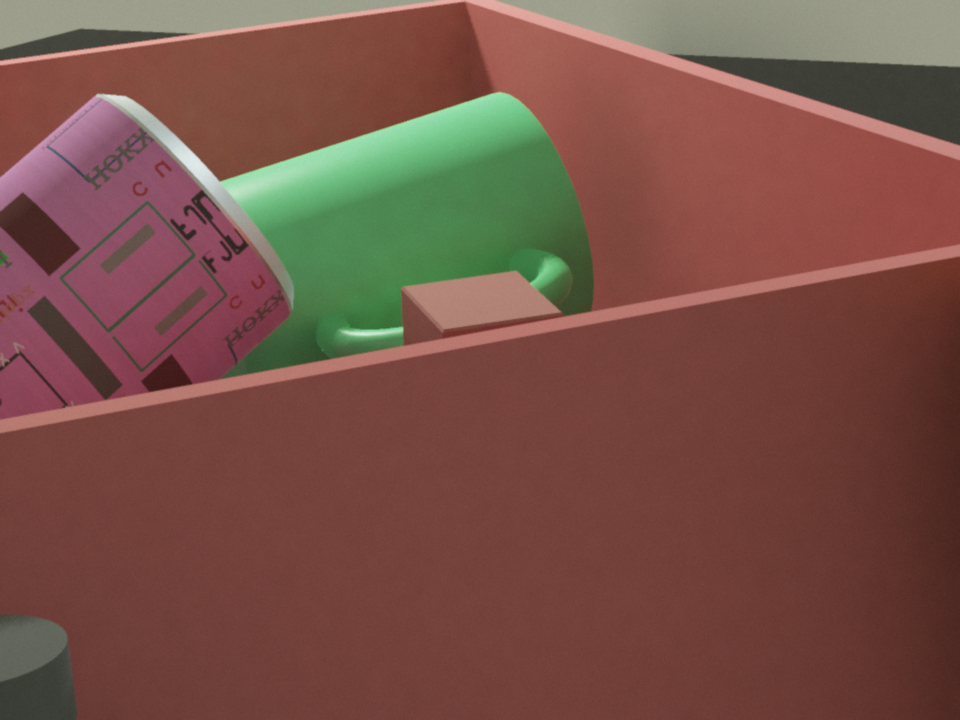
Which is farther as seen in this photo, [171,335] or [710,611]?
[171,335]

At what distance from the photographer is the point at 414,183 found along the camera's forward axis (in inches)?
29.13

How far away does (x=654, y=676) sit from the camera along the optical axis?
0.517m

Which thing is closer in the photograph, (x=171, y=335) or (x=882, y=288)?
(x=882, y=288)

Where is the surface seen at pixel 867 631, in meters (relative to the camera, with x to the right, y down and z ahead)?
(0.079, 0.055, 0.533)

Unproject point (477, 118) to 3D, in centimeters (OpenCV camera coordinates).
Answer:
(-0.1, -7.0, 76.0)

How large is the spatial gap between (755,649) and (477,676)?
6.0 centimetres

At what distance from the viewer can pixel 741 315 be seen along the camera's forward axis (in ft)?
1.656

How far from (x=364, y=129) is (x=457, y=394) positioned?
0.409 m

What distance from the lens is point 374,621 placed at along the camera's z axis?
1.614 feet

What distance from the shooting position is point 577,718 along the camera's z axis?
51.3cm

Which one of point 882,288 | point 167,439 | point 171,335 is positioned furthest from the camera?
point 171,335

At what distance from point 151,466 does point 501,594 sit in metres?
0.075

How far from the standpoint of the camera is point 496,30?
2.837 ft

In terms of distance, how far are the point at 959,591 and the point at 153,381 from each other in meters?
0.207

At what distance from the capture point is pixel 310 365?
48.2 cm

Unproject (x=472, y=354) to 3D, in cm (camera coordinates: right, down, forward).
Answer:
(-0.1, -0.1, 48.6)

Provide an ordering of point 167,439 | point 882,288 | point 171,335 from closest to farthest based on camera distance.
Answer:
point 167,439 → point 882,288 → point 171,335

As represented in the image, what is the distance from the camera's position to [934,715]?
54.4 centimetres

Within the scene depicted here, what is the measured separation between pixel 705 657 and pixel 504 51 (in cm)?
37.8

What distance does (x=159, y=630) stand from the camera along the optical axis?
47.6 centimetres

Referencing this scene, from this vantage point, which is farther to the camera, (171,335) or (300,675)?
(171,335)

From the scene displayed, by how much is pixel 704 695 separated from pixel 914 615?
0.160ft
